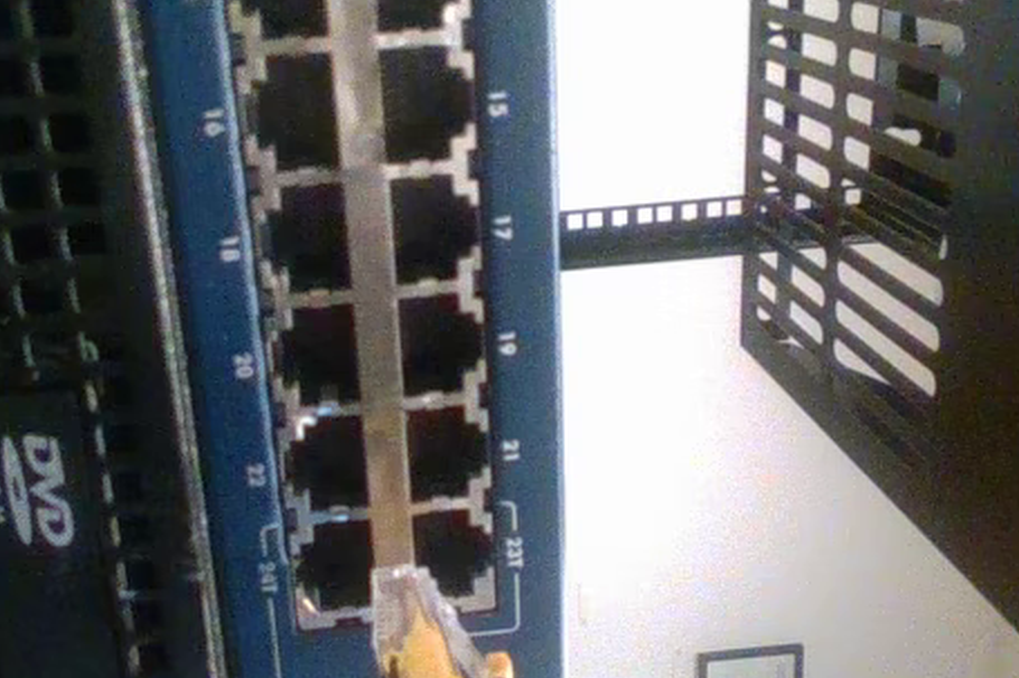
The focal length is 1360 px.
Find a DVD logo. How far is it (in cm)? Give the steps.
Location: (32, 473)
Endpoints: (26, 435), (46, 543)
Size in the image = sqrt((46 - 26)^2 + (543 - 435)^2) = 110 px
Actual size ≈ 1.3 cm
Distance = focal length * actual size / size in the image = 1360 * 1.3 / 110 = 16.1 cm
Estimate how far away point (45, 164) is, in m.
0.136
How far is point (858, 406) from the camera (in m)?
0.475
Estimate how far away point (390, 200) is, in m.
0.153
